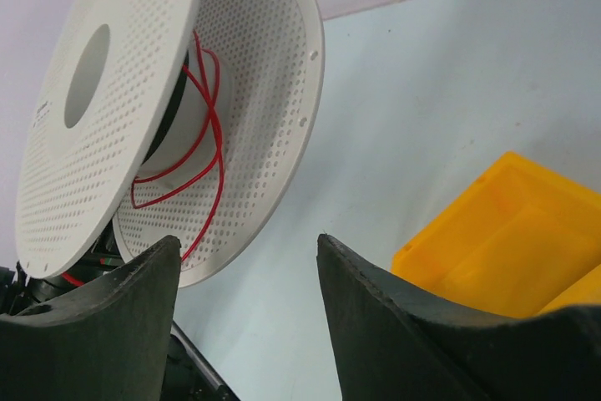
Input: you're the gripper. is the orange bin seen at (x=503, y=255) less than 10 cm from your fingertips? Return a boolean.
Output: false
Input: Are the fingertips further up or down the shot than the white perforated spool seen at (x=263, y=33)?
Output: down
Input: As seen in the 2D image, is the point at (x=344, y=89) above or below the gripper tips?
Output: above
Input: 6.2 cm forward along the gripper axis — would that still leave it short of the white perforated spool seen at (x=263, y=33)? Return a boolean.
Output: true
